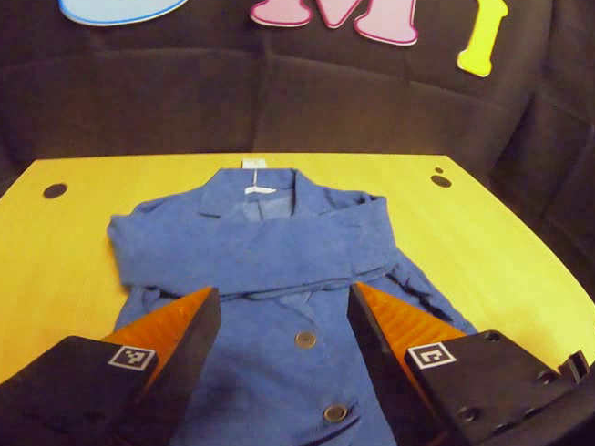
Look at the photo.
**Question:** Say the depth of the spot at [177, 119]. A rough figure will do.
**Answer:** 20 inches.

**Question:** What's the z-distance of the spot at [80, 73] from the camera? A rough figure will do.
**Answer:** 14 inches.

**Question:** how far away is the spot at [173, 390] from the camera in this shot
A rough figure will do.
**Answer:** 3 inches.

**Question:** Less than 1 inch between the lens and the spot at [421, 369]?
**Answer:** No.

